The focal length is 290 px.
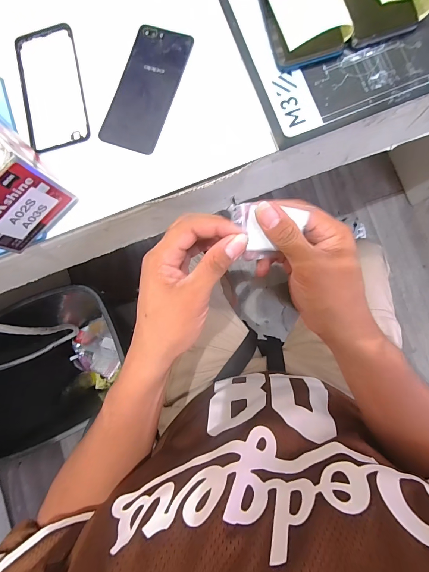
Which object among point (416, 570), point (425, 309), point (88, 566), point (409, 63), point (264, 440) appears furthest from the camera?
point (425, 309)

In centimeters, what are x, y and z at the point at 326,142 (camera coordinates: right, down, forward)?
(13.3, -17.1, 34.7)

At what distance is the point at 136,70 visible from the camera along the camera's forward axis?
34.7 centimetres

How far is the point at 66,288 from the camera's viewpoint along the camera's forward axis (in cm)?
63.6

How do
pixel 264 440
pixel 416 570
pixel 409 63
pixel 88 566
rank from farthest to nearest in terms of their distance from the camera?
pixel 409 63 > pixel 264 440 > pixel 88 566 > pixel 416 570

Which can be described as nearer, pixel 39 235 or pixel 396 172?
pixel 39 235

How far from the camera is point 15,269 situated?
393 millimetres

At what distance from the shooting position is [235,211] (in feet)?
0.784

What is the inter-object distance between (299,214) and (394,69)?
22.3cm

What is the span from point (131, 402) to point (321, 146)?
355mm

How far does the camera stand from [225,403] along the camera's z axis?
35.3 centimetres

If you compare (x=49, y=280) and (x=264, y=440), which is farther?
(x=49, y=280)

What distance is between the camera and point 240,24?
0.334 meters

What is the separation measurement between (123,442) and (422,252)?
116.9cm

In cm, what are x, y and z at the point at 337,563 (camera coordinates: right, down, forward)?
(6.7, 15.1, 15.8)

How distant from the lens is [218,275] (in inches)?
9.52

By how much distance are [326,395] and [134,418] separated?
9.14 inches

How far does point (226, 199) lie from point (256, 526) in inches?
13.77

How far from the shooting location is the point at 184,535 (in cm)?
18.0

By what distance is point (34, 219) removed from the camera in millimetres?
312

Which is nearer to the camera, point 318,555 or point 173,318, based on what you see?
point 318,555

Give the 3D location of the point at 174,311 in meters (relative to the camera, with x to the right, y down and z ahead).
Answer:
(-0.033, 0.021, 0.237)

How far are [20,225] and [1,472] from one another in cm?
121.8
